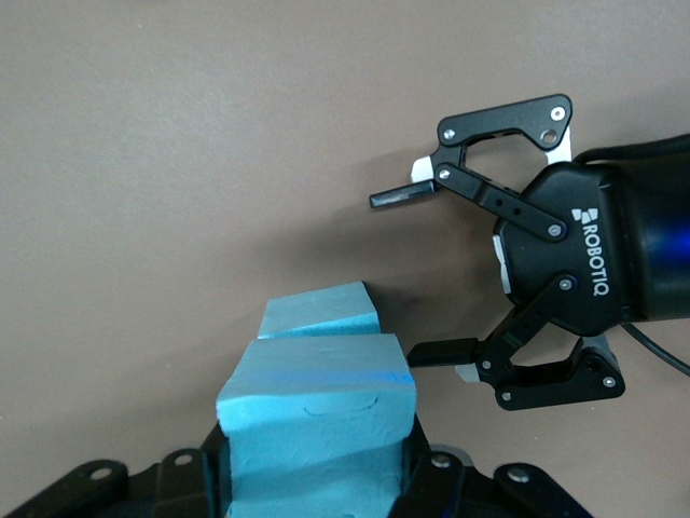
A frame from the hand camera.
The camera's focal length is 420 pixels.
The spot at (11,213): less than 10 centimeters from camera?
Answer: no
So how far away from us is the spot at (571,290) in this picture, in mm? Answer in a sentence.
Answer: The spot at (571,290) has a depth from the camera of 175 millimeters.
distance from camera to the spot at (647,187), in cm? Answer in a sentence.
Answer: The spot at (647,187) has a depth from the camera of 15.6 centimeters.
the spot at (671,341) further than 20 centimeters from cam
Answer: yes
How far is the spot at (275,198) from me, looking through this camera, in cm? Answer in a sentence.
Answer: The spot at (275,198) sits 24.5 centimeters from the camera.
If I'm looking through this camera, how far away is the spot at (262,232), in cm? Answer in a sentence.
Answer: The camera sees the spot at (262,232) at a depth of 24.8 centimeters.
